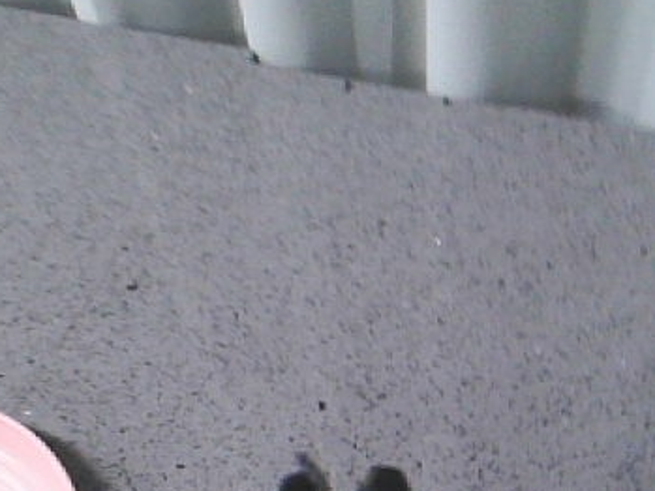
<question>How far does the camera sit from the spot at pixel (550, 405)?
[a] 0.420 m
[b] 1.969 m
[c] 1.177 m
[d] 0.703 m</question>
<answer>a</answer>
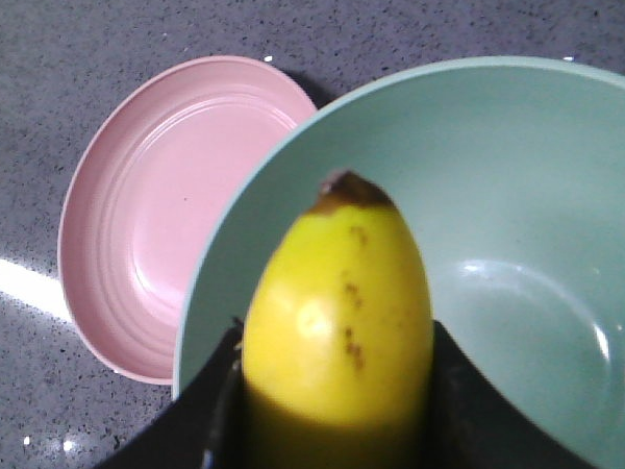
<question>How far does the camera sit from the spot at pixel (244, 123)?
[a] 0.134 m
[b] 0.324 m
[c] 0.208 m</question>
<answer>b</answer>
